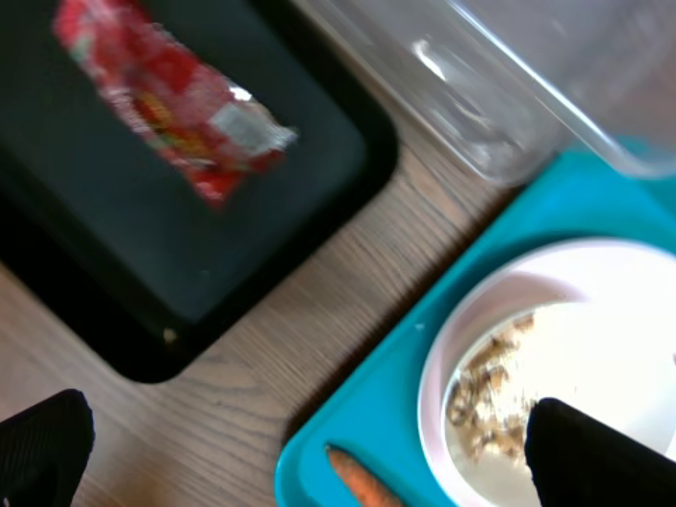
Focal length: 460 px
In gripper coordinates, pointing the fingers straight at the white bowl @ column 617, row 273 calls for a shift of 17.0 cm right and 4.8 cm down.
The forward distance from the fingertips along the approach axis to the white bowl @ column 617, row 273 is 15.1 cm.
